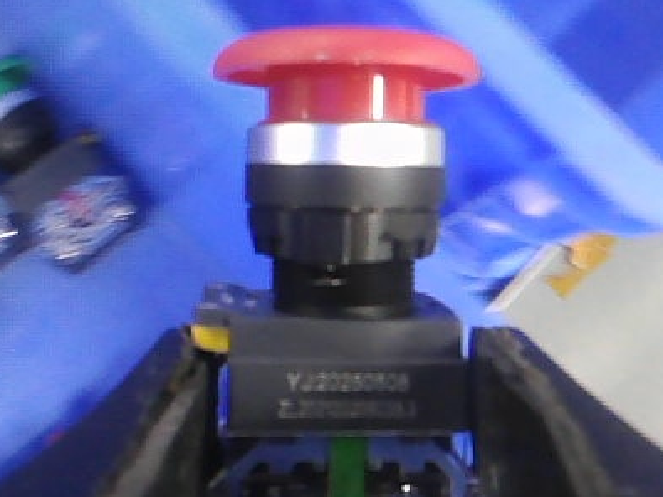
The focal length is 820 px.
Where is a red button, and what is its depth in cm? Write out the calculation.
Position in the image: (328, 74)
Edge pixels: (215, 73), (479, 73)
Size in the image = 479 - 215 = 264 px
True size ≈ 3.4 cm
Depth = focal length * true size / size in the image = 820 * 3.4 / 264 = 10.6 cm
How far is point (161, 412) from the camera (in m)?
0.089
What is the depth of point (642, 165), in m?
0.194
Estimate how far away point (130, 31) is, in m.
0.190
